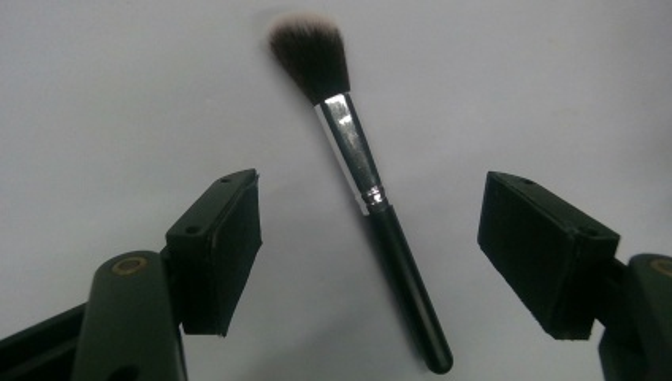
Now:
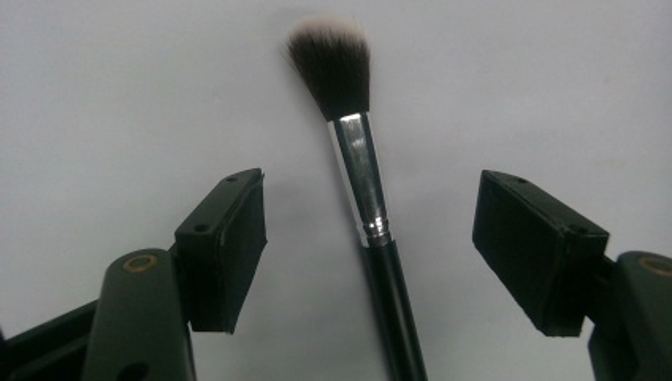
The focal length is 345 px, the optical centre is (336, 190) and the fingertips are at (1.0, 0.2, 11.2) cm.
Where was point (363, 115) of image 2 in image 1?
[346, 94]
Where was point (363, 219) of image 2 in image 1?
[361, 190]
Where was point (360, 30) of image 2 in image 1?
[331, 21]
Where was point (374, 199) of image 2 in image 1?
[368, 168]
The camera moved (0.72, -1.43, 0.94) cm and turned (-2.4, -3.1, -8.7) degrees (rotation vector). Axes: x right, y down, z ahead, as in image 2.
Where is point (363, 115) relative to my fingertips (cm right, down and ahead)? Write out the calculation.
In image 1: (346, 94)
Lens distortion: small
Corrected for the turn = (346, 94) rotated by (2.4, 3.1, 8.7) degrees = (381, 82)
Shift in y = 82 - 115 = -33 px
Pixels from centre = 82 - 190 = -108 px
Depth = (focal length · move down - pixels from centre · move ahead) / shift = (345 · (-1.43) - (-108) · 0.94) / (-33) = (-493.35 - (-101.52)) / (-33) = -391.83 / (-33) = 11.9 cm
Right of the camera = (x - centre x) · depth / focal length = (363 - 336) · 11.9 / 345 = 0.9 cm
Down from the camera = (y - centre y) · depth / focal length = (115 - 190) · 11.9 / 345 = -2.6 cm
Offset = (right, down, depth) - fingertips = (0.9, -2.6, 11.9) - (1.0, 0.2, 11.2) = (-0.1, -2.8, 0.7) cm
Would the fingertips close on that exact spot? no
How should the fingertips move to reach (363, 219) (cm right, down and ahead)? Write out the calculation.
In image 1: (361, 190)
Lens distortion: small
Corrected for the turn = (361, 190) rotated by (2.4, 3.1, 8.7) degrees = (381, 181)
Shift in y = 181 - 219 = -38 px
Pixels from centre = 181 - 190 = -9 px
Depth = (focal length · move down - pixels from centre · move ahead) / shift = (345 · (-1.43) - (-9) · 0.94) / (-38) = (-493.35 - (-8.46)) / (-38) = -484.89 / (-38) = 12.8 cm
Right of the camera = (x - centre x) · depth / focal length = (363 - 336) · 12.8 / 345 = 1.0 cm
Down from the camera = (y - centre y) · depth / focal length = (219 - 190) · 12.8 / 345 = 1.1 cm
Offset = (right, down, depth) - fingertips = (1.0, 1.1, 12.8) - (1.0, 0.2, 11.2) = (0.0, 0.9, 1.6) cm
Would the fingertips close on that exact spot? maybe
